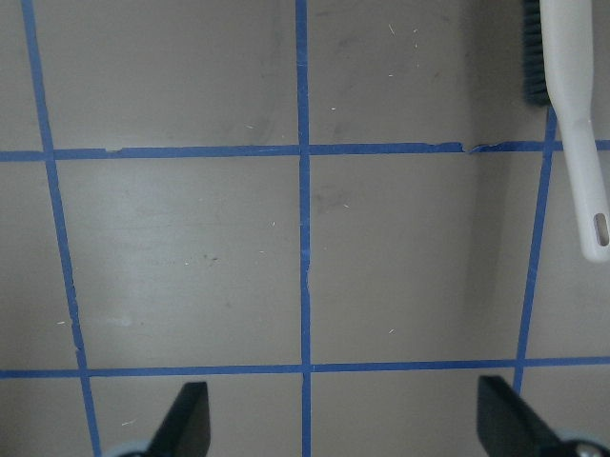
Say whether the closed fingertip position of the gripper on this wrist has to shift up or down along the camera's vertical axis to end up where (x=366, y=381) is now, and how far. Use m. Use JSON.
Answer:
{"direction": "down", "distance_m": 0.112}

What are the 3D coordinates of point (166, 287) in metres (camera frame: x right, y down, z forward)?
(-0.146, 0.060, 0.462)

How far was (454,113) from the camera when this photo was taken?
0.417 meters

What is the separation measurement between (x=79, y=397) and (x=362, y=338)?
0.325m

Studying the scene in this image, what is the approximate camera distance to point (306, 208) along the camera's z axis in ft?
1.446

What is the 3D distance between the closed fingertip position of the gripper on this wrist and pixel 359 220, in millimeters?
295

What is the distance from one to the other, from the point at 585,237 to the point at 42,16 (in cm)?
50.5

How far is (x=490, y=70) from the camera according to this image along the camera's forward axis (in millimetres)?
407

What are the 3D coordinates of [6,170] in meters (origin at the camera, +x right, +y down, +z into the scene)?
(-0.290, -0.057, 0.426)

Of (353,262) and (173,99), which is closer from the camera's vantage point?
(173,99)

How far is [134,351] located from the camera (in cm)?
48.2

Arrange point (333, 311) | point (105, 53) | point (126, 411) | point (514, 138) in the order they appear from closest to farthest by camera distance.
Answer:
point (105, 53)
point (514, 138)
point (333, 311)
point (126, 411)

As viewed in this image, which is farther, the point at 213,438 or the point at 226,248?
the point at 213,438

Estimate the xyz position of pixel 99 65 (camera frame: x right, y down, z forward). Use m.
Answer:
(-0.188, -0.150, 0.401)

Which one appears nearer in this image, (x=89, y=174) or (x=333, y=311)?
(x=89, y=174)

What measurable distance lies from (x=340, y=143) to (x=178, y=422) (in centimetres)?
34.0

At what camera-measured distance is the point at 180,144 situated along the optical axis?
1.383 ft

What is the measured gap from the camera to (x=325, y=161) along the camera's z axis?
428 millimetres

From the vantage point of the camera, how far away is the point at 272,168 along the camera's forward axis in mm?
429

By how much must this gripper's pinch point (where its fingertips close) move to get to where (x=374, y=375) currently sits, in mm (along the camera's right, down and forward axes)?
(64, 105, 334)

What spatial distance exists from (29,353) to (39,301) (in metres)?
0.066

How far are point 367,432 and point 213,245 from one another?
284 mm

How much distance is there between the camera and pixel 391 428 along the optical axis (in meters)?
0.514

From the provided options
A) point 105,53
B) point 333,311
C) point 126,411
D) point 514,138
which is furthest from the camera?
point 126,411

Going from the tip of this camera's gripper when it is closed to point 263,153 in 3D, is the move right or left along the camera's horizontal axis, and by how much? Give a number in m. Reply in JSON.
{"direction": "left", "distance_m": 0.053}

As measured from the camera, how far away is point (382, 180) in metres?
0.434

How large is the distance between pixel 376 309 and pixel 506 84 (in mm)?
255
